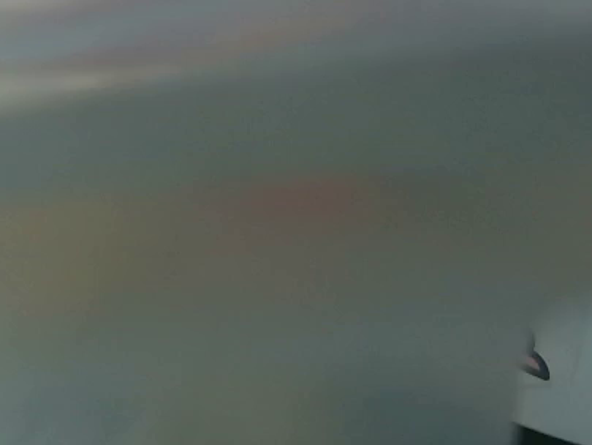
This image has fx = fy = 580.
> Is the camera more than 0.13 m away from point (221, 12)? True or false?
true
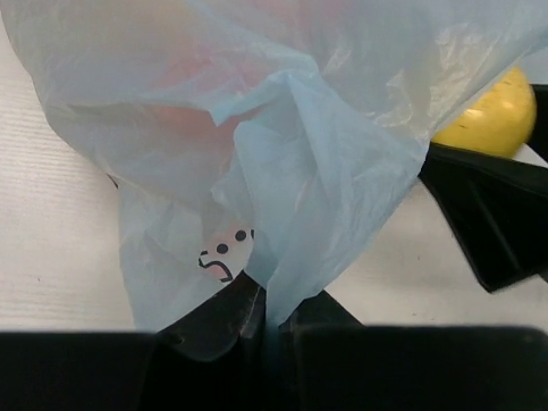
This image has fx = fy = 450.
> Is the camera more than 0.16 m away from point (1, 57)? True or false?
true
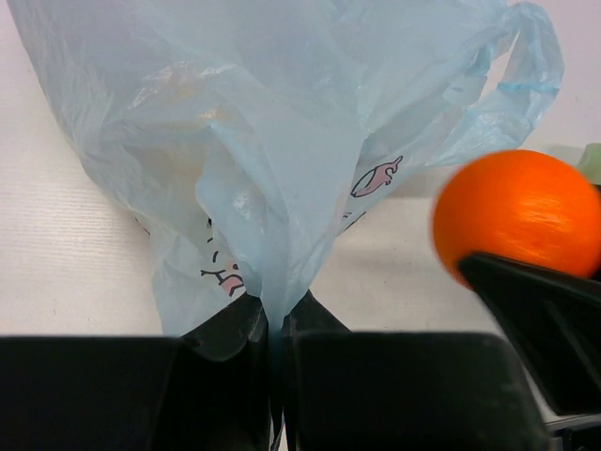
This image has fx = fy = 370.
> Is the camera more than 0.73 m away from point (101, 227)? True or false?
false
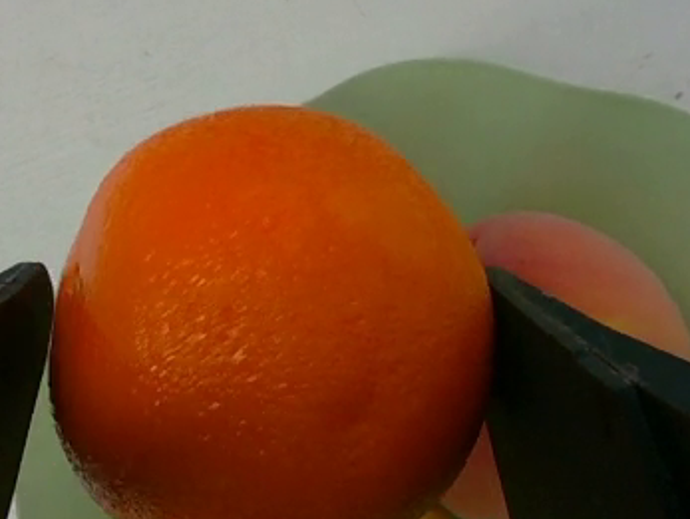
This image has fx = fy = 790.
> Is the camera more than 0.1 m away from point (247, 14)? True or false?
true
